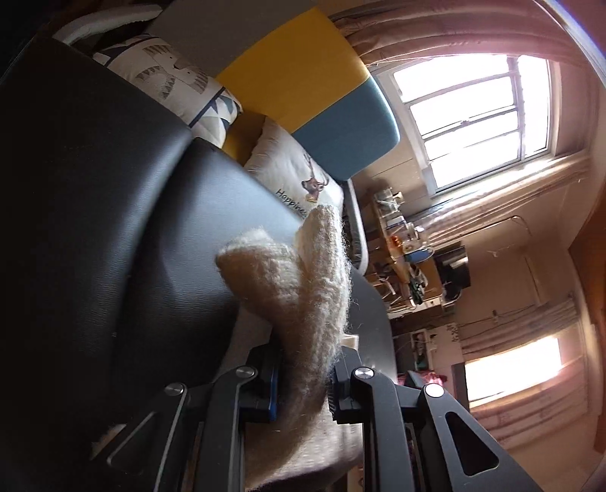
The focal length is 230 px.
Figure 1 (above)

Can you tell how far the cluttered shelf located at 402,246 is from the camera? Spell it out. One hundred sixty-two centimetres.
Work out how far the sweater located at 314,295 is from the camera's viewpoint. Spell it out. Eleven centimetres.
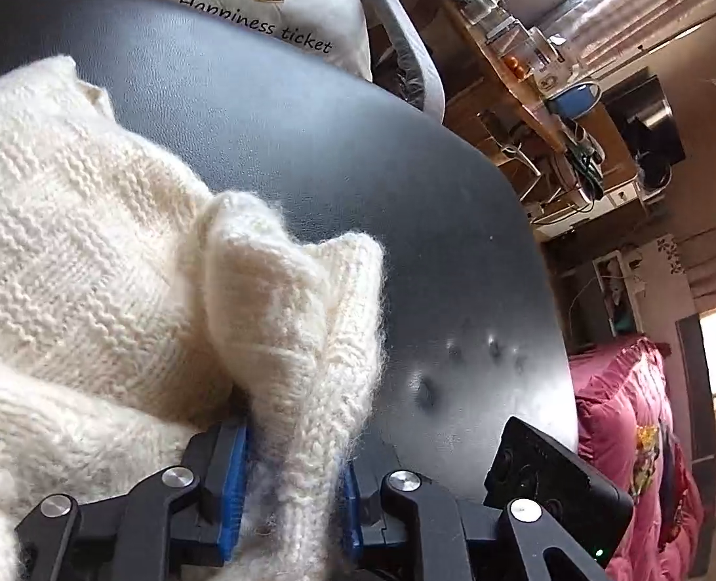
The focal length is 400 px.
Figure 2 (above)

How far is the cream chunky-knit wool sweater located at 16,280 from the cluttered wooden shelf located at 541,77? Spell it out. One hundred fifty-four centimetres.
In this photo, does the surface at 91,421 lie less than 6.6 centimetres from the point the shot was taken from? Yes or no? No.
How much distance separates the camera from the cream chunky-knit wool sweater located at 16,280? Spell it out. Ten centimetres.
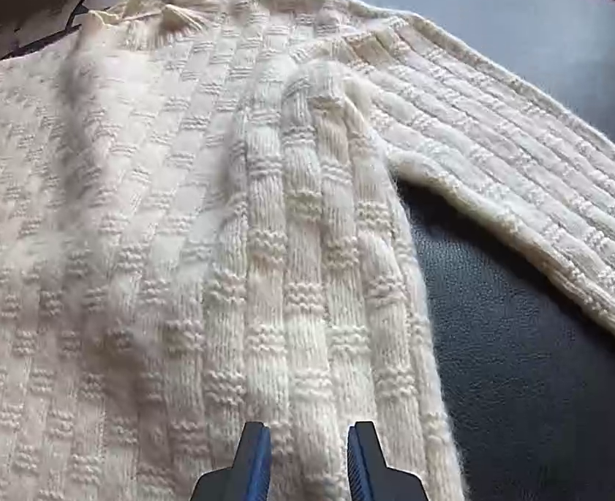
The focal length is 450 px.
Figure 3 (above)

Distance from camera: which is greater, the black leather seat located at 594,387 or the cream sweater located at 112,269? The cream sweater.
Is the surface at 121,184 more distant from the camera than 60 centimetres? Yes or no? No.
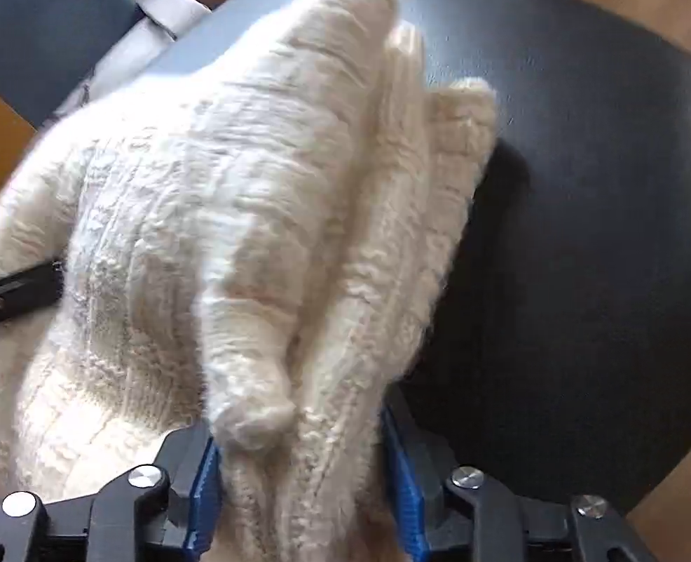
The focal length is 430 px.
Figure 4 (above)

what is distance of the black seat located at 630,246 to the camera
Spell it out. Thirteen centimetres.
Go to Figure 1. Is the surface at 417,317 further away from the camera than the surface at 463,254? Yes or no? Yes.
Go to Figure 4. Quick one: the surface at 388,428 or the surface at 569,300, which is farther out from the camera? The surface at 569,300.
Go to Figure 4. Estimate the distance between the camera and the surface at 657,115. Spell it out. Fourteen centimetres.
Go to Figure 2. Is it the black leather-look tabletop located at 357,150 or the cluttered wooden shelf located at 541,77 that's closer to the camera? The black leather-look tabletop.
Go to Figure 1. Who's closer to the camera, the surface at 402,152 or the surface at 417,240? The surface at 402,152.
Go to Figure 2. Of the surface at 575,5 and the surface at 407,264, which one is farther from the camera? The surface at 575,5.
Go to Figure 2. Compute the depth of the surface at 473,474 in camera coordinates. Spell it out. Thirty-three centimetres.
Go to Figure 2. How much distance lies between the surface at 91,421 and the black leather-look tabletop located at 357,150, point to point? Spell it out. Thirty-two centimetres.
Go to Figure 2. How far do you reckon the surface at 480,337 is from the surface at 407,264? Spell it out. Twelve centimetres.
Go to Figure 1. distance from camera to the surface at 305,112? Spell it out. Seventy-five centimetres.
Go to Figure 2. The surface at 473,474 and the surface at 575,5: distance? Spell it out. One hundred fifty-eight centimetres.
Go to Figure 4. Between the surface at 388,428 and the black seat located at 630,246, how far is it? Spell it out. Ten centimetres.
